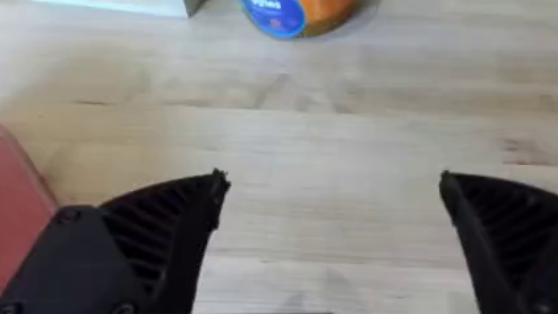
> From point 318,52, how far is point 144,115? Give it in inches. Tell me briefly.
The estimated distance from point 144,115 to point 318,52 is 6.6 inches.
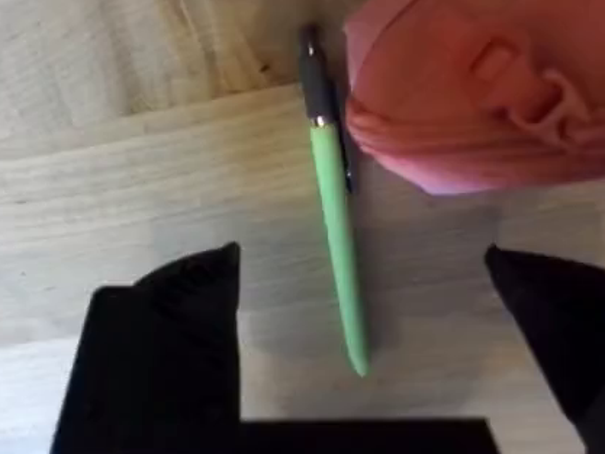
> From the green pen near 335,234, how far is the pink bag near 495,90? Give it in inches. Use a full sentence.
The estimated distance from the pink bag near 495,90 to the green pen near 335,234 is 3.4 inches.
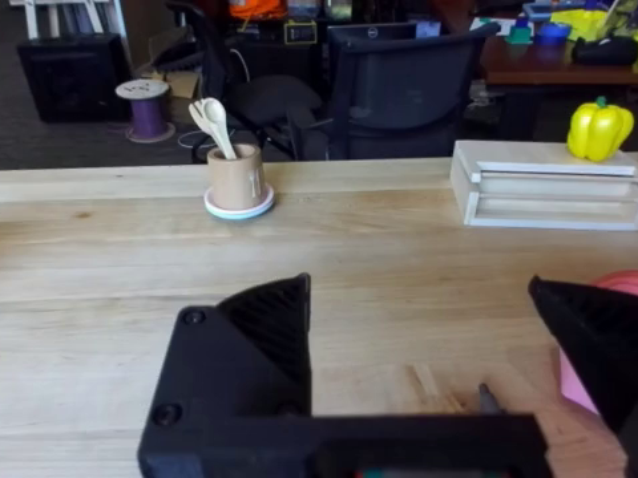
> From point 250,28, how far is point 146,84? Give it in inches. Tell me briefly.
The estimated distance from point 146,84 to point 250,28 is 30.2 inches.
